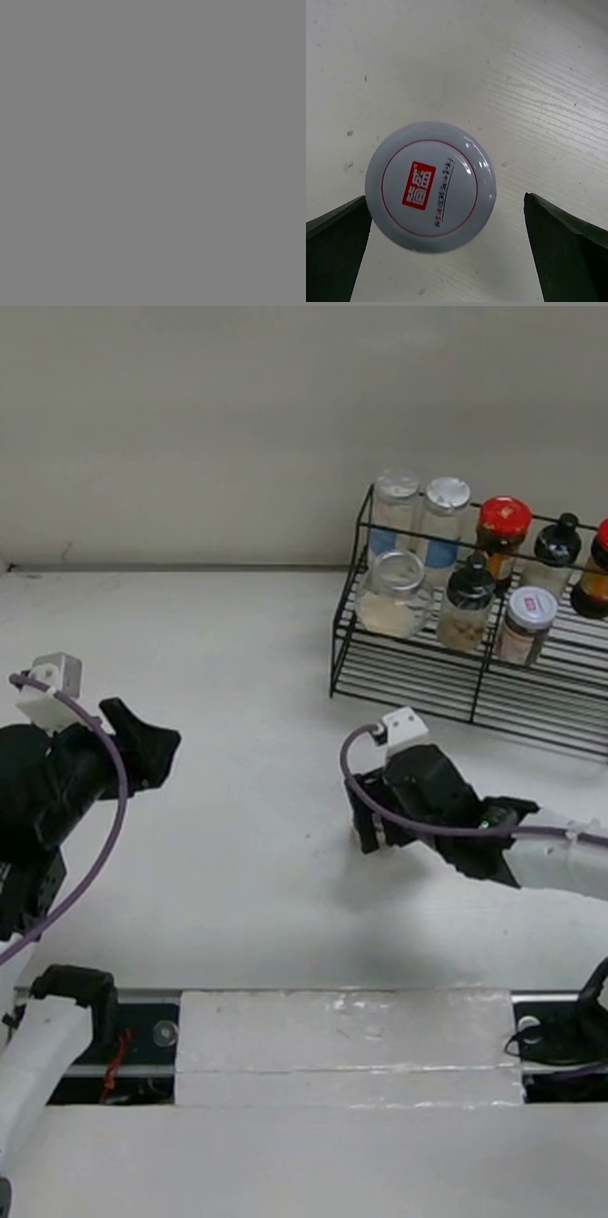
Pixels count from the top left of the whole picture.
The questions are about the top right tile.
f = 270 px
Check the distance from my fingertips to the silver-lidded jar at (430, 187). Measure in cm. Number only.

2.9

